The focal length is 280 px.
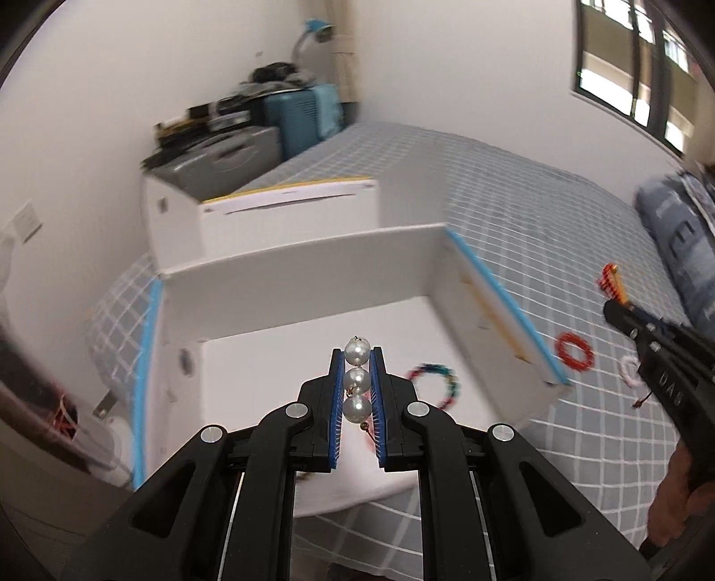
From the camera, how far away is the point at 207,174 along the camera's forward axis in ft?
2.138

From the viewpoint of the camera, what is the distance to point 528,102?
0.762 meters

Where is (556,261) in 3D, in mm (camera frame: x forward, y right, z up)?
(503, 458, 75)

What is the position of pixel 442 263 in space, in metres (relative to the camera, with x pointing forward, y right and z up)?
(0.343, 0.112, 0.040)

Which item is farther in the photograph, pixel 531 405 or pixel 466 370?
pixel 466 370

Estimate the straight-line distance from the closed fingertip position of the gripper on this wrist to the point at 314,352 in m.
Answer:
0.202

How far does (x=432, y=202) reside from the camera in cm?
33.7

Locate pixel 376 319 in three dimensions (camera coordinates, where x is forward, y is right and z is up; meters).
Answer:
(0.363, 0.028, -0.033)

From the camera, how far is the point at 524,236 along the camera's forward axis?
22.54 inches

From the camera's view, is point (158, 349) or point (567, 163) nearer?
point (158, 349)

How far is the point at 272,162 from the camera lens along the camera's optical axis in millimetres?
868

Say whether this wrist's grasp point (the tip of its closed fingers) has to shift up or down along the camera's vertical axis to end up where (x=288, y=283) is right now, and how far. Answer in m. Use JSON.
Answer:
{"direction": "up", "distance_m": 0.047}

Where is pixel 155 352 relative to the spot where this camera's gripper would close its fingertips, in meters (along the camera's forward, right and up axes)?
(0.061, -0.176, -0.017)

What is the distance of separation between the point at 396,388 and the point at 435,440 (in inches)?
1.13

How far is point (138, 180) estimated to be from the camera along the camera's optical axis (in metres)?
0.635

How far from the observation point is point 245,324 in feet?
1.073

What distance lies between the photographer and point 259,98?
0.781 m

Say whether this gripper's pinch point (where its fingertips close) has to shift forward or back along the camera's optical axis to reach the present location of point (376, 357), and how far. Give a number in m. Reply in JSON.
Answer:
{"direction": "back", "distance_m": 0.019}

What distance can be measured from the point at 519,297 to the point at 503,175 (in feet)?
2.135

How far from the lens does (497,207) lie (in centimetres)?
67.1

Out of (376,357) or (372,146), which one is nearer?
(376,357)

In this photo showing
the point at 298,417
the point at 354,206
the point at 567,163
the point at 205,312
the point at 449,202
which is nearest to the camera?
the point at 298,417

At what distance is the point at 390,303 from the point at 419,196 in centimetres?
15.8

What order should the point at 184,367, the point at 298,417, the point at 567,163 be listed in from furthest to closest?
the point at 567,163 > the point at 184,367 > the point at 298,417

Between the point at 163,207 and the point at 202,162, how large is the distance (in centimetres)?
47.8

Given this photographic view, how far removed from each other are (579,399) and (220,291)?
1.577 ft

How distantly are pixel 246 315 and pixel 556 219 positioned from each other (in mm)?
868
